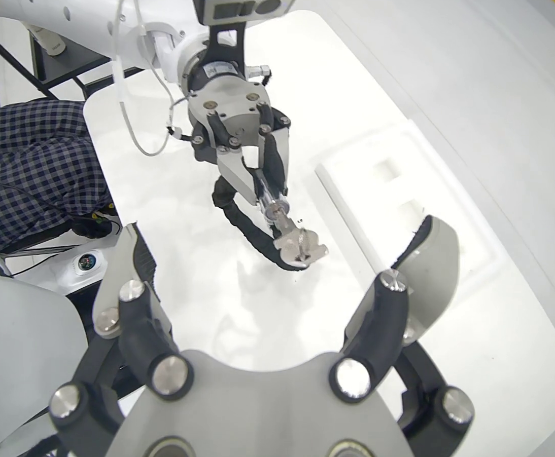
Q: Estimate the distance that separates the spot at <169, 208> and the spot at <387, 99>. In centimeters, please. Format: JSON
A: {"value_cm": 49.9}
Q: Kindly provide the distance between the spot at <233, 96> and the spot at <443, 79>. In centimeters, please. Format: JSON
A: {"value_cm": 154.9}
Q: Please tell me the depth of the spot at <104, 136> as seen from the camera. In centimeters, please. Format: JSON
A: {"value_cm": 46.6}
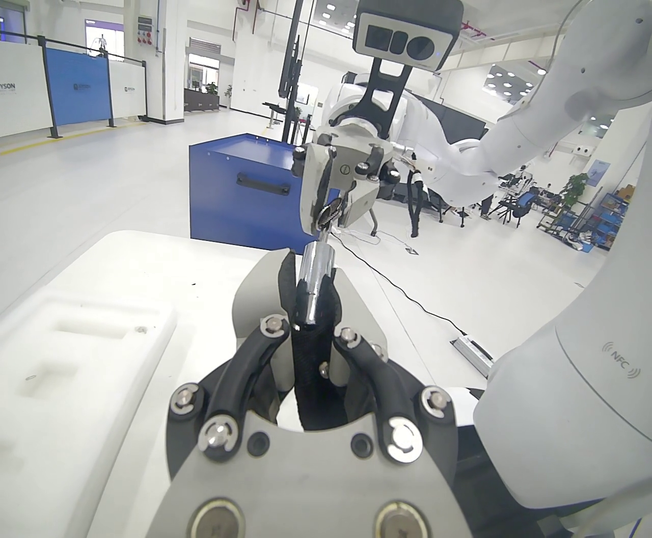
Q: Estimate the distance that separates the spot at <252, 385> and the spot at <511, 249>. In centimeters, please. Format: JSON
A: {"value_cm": 488.5}
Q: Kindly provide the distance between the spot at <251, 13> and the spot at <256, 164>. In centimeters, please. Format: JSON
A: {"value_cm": 747.1}
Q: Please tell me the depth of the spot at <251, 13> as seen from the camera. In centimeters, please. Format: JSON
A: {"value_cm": 522.8}
